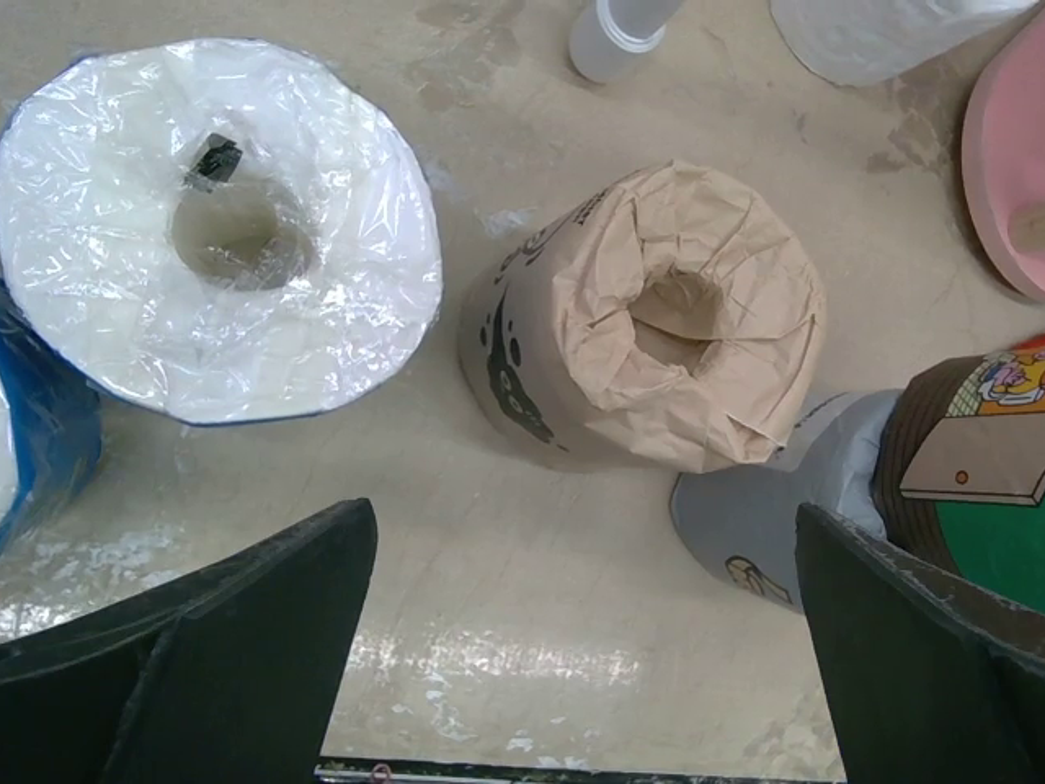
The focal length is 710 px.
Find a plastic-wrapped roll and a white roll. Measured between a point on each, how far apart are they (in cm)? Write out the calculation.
Plastic-wrapped roll: at (10, 407), depth ~ 17.4 cm
White roll: at (231, 289), depth ~ 19.2 cm
Difference in the image plane ~ 5.6 cm
Depth difference = 19.2 - 17.4 = 1.8 cm
Straight-line distance = sqrt(difference in the image plane**2 + depth difference**2) = sqrt(5.6**2 + 1.8**2) = 5.9 cm
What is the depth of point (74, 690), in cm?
6.4
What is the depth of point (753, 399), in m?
0.24
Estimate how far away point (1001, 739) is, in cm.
7.0
